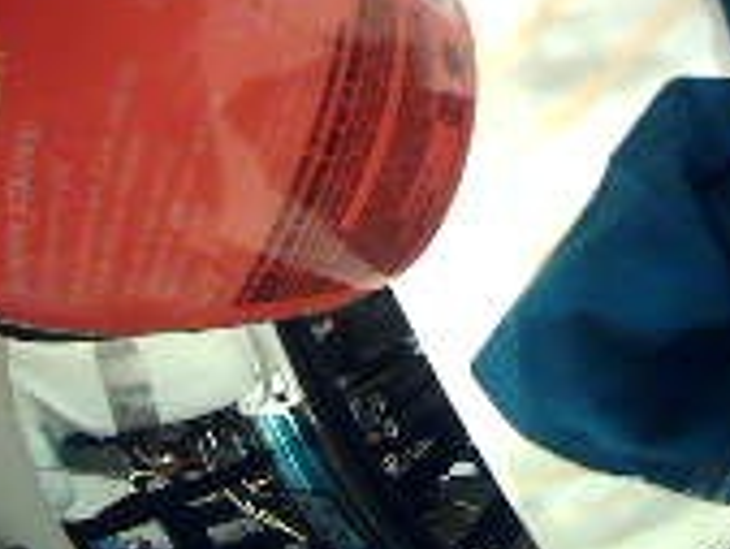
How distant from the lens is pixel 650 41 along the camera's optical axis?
126 millimetres

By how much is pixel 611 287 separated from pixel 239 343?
337 millimetres

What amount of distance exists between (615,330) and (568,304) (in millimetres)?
30

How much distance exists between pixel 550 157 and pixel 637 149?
61 mm

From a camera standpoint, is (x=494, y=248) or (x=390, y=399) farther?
(x=390, y=399)

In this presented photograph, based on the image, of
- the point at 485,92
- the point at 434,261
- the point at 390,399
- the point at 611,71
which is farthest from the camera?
the point at 390,399

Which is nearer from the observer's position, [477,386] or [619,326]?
[619,326]

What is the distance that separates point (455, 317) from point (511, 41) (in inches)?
8.71

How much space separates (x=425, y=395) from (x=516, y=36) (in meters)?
0.370

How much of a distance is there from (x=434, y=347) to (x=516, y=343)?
10.5 centimetres

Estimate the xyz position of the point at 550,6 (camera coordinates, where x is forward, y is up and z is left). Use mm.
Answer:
(154, 169, -140)

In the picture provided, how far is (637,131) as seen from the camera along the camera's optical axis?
14.6cm

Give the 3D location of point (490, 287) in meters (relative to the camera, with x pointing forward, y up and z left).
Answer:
(0.251, -0.015, -0.093)

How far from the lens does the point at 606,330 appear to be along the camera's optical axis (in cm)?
15.8

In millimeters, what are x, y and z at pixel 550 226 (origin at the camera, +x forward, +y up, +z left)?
(210, 22, -126)

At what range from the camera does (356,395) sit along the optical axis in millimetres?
404

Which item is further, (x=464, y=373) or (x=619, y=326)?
(x=464, y=373)

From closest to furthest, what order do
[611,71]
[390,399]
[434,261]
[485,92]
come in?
1. [611,71]
2. [485,92]
3. [434,261]
4. [390,399]

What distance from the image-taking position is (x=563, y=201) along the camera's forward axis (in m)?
0.199

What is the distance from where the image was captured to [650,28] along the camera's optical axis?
0.401 ft

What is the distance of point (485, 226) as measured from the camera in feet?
0.787

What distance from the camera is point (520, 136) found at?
0.666 ft

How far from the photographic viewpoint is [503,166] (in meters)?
0.218
